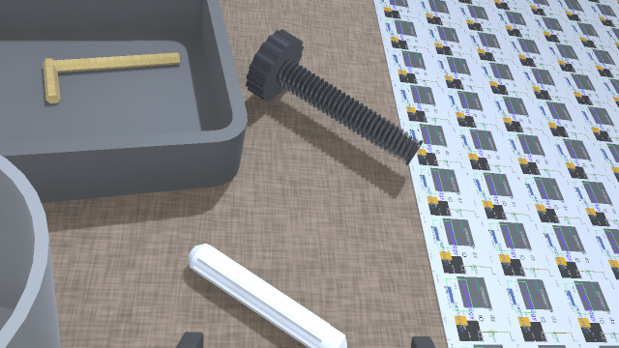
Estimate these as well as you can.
camera depth of the bolt at (288, 74): 26.7 cm
the screwdriver at (264, 299) distance from lens: 20.4 cm
the tray at (120, 98) distance from viewpoint: 26.0 cm
point (531, 344) depth value: 129.0 cm
